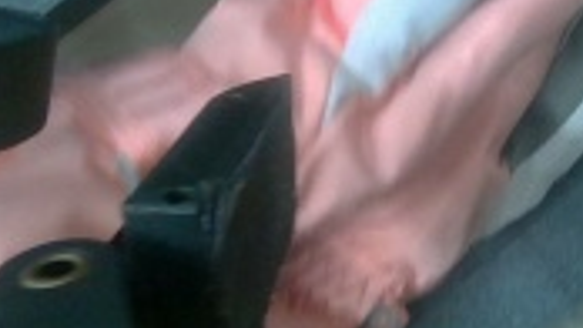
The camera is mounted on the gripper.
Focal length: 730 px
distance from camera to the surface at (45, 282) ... 0.071 m
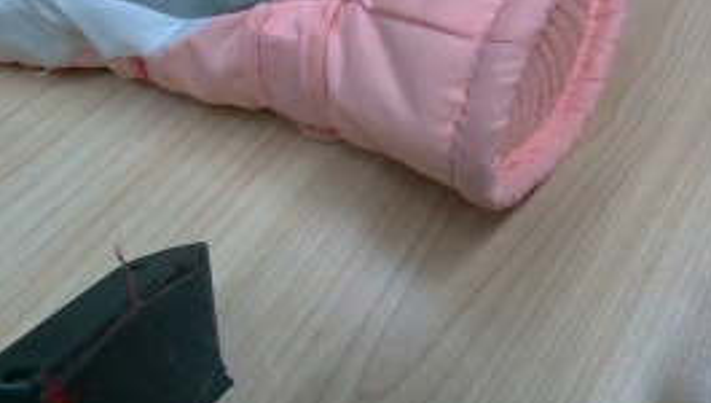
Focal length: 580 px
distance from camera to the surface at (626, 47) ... 0.154 m
